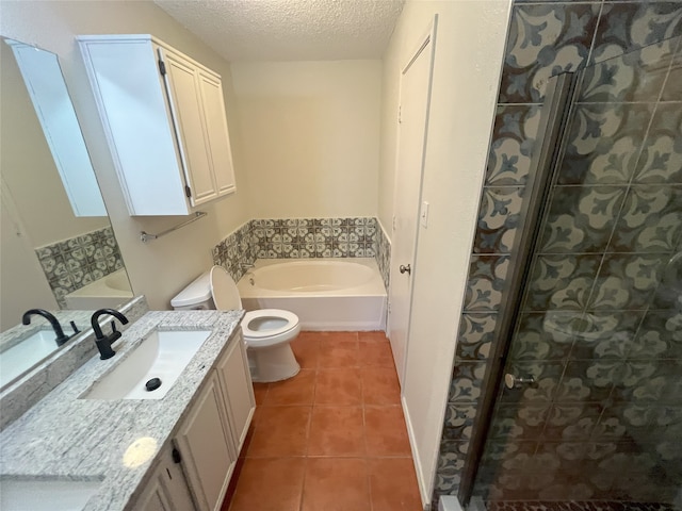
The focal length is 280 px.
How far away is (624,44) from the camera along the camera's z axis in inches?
24.8

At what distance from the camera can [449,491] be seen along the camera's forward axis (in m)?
1.22

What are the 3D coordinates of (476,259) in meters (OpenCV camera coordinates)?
(0.40, 0.01, 0.82)

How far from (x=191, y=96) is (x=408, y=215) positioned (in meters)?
1.32

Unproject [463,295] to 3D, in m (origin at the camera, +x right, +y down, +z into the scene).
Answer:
(0.38, 0.12, 0.86)

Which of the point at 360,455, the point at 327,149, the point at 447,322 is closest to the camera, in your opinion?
the point at 447,322

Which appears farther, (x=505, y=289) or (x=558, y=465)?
(x=558, y=465)

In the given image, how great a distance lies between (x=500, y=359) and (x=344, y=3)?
2049 mm

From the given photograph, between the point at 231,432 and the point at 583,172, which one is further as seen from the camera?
the point at 231,432

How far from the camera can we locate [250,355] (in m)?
2.05

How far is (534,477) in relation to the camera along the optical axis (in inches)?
47.3

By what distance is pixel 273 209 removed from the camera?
10.1 feet

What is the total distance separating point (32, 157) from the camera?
0.96 meters

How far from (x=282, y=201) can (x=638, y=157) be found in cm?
274

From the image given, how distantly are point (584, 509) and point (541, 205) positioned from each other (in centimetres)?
141

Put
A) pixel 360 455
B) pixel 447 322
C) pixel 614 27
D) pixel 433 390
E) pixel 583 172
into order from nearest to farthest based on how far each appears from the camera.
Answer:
pixel 614 27 → pixel 583 172 → pixel 447 322 → pixel 433 390 → pixel 360 455

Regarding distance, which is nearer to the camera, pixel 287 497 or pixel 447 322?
pixel 447 322

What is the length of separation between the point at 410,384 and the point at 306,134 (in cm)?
245

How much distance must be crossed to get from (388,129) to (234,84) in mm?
1583

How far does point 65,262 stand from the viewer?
1.07m

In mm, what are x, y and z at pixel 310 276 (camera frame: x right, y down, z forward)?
(-349, 239, 3182)

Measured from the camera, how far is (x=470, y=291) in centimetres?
85

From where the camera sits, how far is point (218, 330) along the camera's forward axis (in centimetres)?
129
